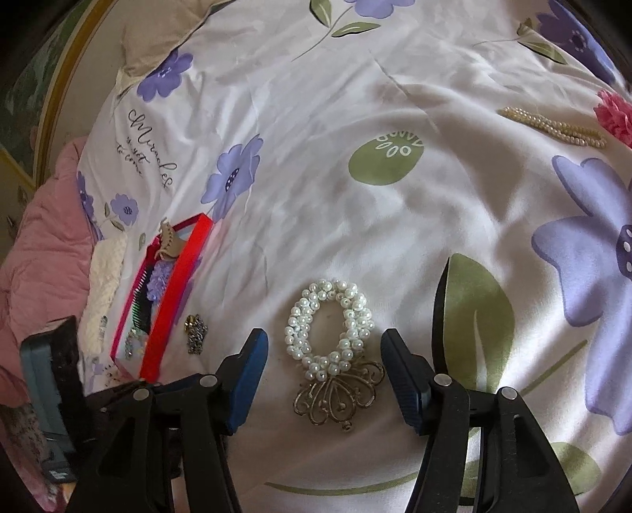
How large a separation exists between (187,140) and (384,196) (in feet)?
1.672

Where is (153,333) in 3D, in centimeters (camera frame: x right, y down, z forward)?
(-22.3, 8.3, 26.3)

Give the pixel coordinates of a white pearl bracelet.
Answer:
(330, 324)

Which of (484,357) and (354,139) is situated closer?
(484,357)

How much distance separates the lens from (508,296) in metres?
0.090

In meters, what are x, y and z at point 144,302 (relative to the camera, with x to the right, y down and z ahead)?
(-0.304, 0.054, 0.340)

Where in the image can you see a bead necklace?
(553, 128)

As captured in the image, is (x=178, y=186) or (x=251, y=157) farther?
(x=178, y=186)

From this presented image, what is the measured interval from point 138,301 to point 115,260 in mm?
442

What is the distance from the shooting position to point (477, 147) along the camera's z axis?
0.132m

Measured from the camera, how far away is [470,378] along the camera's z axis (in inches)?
3.05

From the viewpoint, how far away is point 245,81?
0.365 m

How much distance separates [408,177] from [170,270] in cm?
35.1

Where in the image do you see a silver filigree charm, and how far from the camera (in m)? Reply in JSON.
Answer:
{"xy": [340, 395], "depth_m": 0.111}

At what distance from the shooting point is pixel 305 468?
87mm

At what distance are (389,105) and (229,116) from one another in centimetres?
35.0

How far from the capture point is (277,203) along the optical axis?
0.856 ft

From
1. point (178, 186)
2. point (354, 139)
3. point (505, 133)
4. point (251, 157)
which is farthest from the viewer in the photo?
point (178, 186)

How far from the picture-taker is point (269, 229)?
0.243 m

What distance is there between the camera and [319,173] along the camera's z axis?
23.3cm
